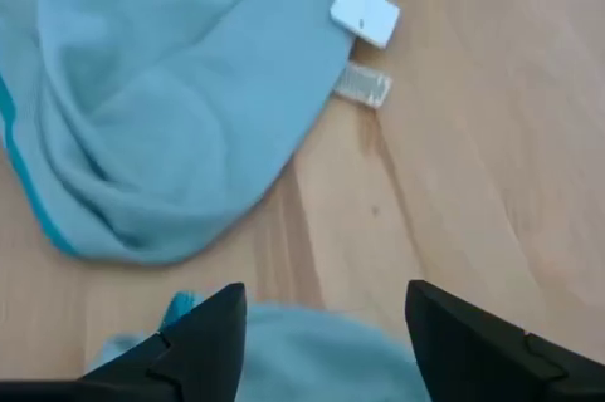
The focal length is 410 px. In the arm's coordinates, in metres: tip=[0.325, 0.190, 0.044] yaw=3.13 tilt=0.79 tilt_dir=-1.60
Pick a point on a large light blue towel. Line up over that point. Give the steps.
Large light blue towel: pixel (159, 113)
Where the gripper would land: (313, 326)
Offset right in the image ≈ -0.066 m
Offset up in the image ≈ 0.093 m
Image right, in the arm's axes = (cos(yaw), sin(yaw)) = (cos(3.13), sin(3.13)) = (-1.000, 0.012)
Image up, in the arm's axes = (-sin(yaw), cos(yaw)) = (-0.012, -1.000)
Move = offset right × image right + offset up × image up = -0.066 × (-1.000, 0.012) + 0.093 × (-0.012, -1.000) = (0.065, -0.094) m
Target = tip + move = (0.325, 0.190) + (0.065, -0.094) = (0.390, 0.096) m
Length of the move = √(0.065² + (-0.094)²) = 0.114 m
Lined up before moving (within 0.02 m)? 0.114 ≥ 0.02, so no
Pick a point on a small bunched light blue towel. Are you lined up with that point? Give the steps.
Small bunched light blue towel: pixel (297, 377)
Where the gripper would land: (313, 326)
Offset right in the image ≈ -0.006 m
Offset up in the image ≈ -0.017 m
Image right, in the arm's axes = (cos(yaw), sin(yaw)) = (cos(3.13), sin(3.13)) = (-1.000, 0.012)
Image up, in the arm's axes = (-sin(yaw), cos(yaw)) = (-0.012, -1.000)
Move = offset right × image right + offset up × image up = -0.006 × (-1.000, 0.012) + (-0.017) × (-0.012, -1.000) = (0.006, 0.017) m
Target = tip + move = (0.325, 0.190) + (0.006, 0.017) = (0.331, 0.207) m
Length of the move = √(0.006² + 0.017²) = 0.018 m
Lined up (within 0.02 m)? 0.018 < 0.02, so yes
